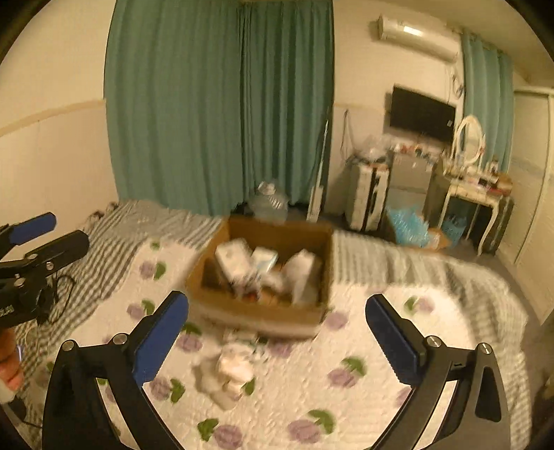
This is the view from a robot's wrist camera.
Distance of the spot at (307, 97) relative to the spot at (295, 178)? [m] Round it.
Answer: Around 0.86 meters
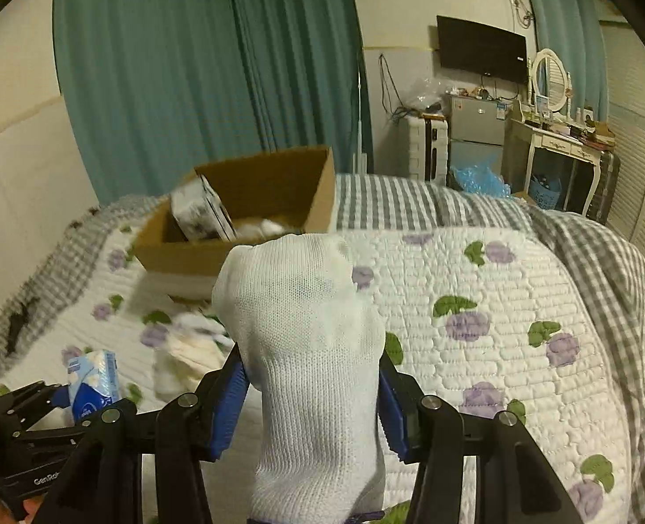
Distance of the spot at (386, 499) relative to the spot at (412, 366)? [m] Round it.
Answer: Around 0.12 meters
